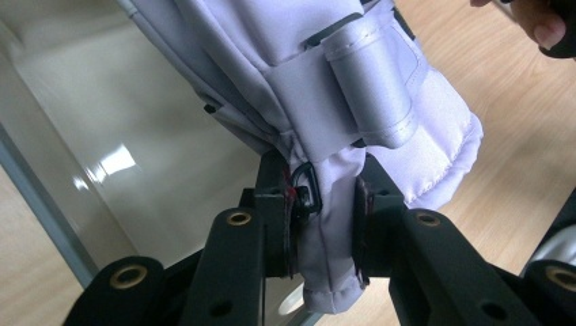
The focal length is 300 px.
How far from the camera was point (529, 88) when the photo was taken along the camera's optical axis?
36.6cm

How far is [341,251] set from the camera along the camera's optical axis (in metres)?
0.089

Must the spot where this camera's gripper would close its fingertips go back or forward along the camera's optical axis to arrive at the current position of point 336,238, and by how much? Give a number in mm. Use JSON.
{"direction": "back", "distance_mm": 24}

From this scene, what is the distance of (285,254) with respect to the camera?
7.9cm

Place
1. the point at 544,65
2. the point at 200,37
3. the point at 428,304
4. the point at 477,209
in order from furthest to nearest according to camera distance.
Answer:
1. the point at 544,65
2. the point at 477,209
3. the point at 200,37
4. the point at 428,304

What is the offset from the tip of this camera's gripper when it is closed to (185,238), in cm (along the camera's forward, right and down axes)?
(9.2, -8.1, 4.6)

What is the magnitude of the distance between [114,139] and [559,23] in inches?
10.75

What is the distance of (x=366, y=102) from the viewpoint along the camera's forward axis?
2.81 inches

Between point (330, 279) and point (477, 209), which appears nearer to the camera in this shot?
point (330, 279)

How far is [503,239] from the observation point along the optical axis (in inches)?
11.00

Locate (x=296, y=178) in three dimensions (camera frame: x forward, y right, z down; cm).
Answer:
(8.6, 0.3, 0.5)

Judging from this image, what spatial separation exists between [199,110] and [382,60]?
0.620ft

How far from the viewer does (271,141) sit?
0.095 metres

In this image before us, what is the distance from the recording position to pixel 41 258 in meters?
0.182

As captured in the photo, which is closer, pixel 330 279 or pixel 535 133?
pixel 330 279

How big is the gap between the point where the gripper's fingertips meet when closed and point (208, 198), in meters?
0.126

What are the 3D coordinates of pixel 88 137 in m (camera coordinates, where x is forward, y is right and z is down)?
(0.203, -0.137, -0.017)

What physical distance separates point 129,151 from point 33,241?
7.8 cm

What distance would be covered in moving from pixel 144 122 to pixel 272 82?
0.566 ft

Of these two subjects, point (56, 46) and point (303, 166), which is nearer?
point (303, 166)

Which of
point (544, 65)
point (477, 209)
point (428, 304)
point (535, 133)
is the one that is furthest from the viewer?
point (544, 65)

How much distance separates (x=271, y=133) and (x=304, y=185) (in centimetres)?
2.0

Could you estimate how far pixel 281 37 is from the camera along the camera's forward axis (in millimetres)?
76

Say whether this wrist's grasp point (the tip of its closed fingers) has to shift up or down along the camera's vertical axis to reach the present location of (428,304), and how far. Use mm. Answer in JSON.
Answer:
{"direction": "down", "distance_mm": 23}

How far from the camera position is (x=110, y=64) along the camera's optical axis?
0.222 m

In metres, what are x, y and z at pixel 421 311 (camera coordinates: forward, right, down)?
(0.064, 0.029, 0.033)

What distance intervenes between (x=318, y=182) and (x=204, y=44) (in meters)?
0.051
